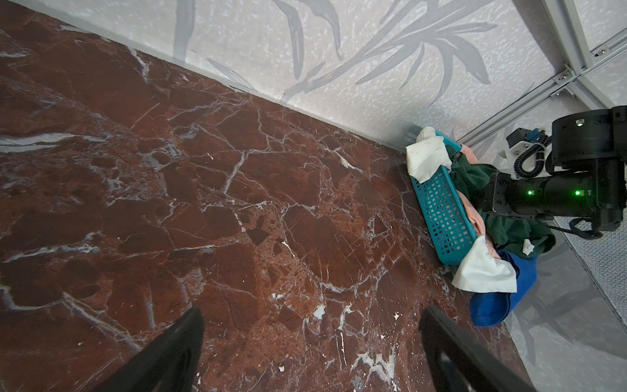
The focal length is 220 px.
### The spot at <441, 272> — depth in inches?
Approx. 19.9 inches.

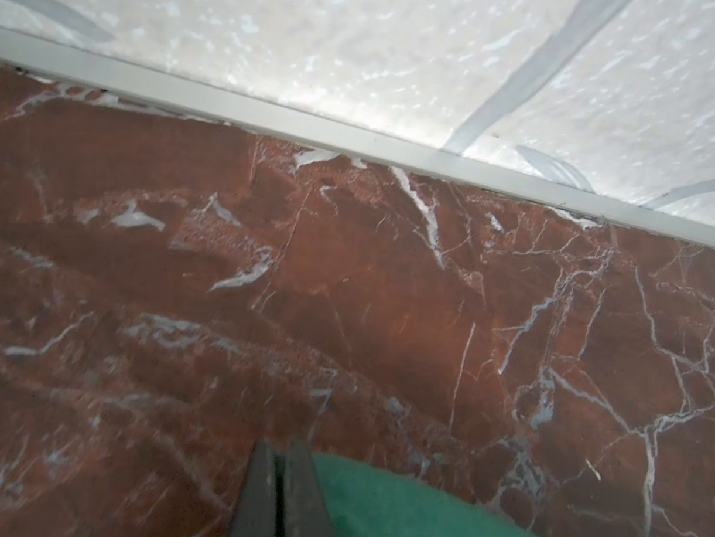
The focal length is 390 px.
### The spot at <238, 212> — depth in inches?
Approx. 8.0 inches.

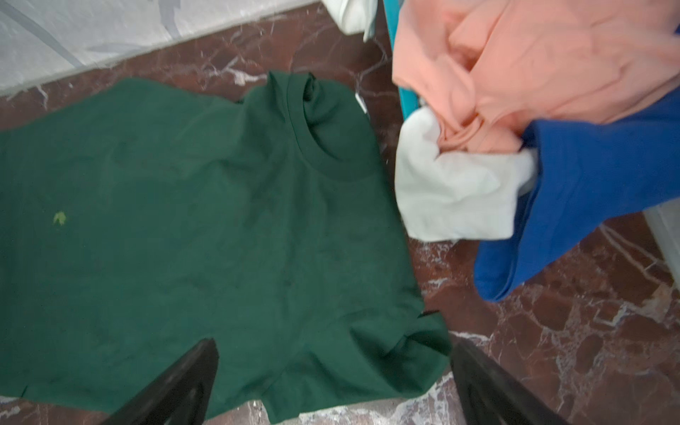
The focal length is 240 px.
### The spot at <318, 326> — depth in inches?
Approx. 10.7 inches.

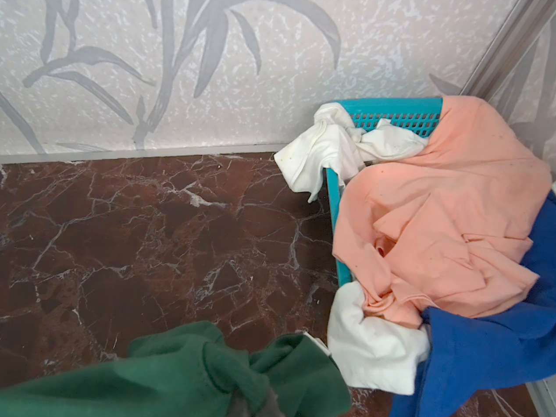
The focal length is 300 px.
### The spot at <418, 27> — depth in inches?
Approx. 18.7 inches.

